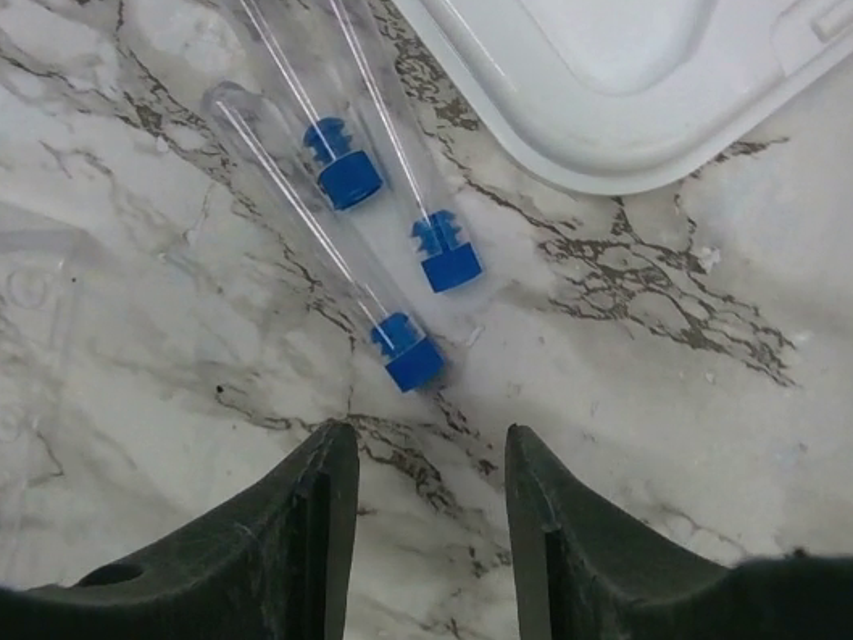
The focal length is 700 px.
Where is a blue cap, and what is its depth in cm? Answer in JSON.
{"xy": [452, 266], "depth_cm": 16.4}
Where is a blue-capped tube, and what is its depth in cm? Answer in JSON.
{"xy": [252, 129], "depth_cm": 16.9}
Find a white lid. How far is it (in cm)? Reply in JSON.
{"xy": [623, 60], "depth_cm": 15.0}
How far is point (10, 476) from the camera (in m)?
0.192
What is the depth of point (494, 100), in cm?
15.2
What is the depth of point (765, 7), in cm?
14.2
